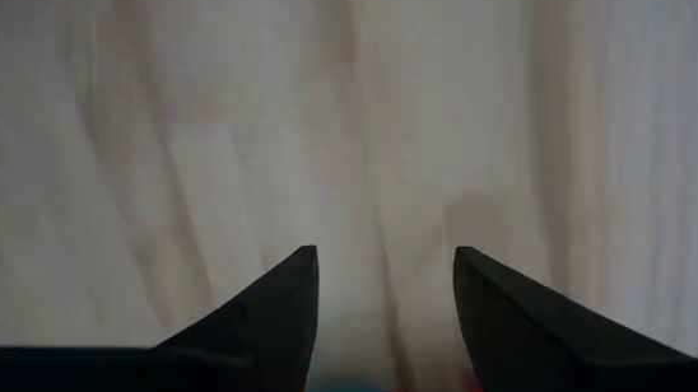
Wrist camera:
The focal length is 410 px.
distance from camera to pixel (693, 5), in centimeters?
26.5 centimeters
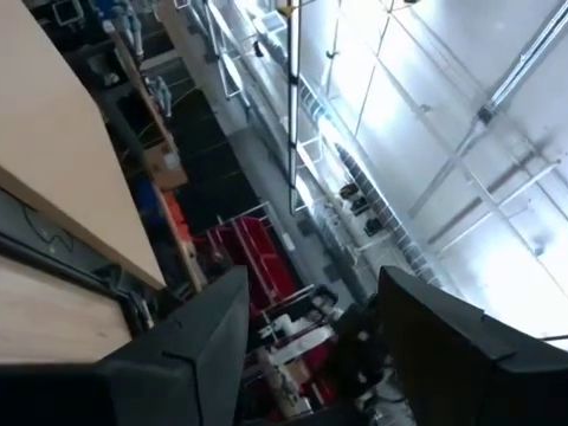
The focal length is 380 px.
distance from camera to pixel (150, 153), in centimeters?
305.8 centimeters
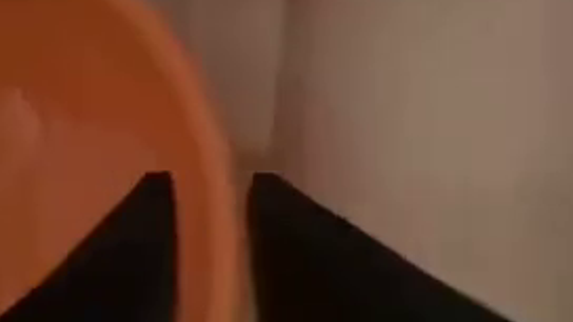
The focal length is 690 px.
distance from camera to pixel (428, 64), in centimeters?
28.0 centimeters
